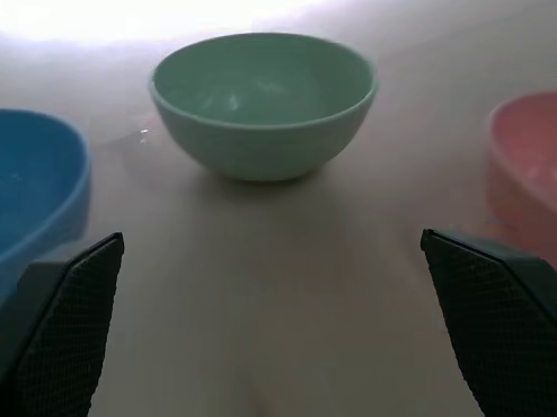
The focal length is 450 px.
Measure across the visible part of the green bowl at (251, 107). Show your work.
Real size ≈ 10.6 cm
Opposite edges: (157, 107), (370, 107)
Size in the image = 370 - 157 = 213 px
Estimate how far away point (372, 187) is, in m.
0.249
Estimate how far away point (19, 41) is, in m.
0.505
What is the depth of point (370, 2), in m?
0.490
